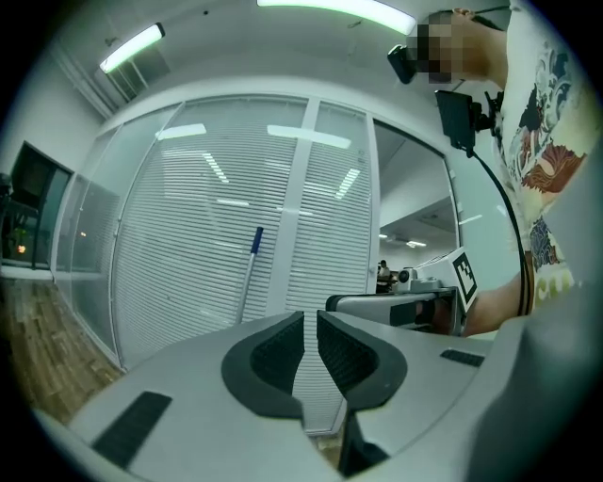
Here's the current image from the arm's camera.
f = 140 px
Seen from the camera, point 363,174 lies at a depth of 31 in.
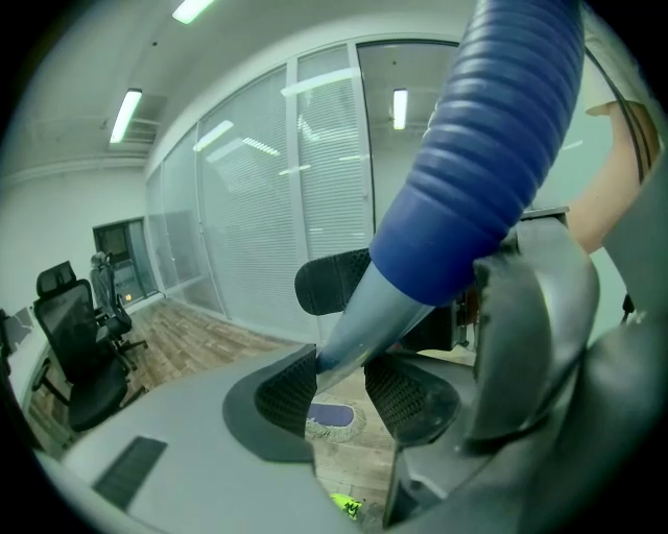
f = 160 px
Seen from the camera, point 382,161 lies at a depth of 52 in.
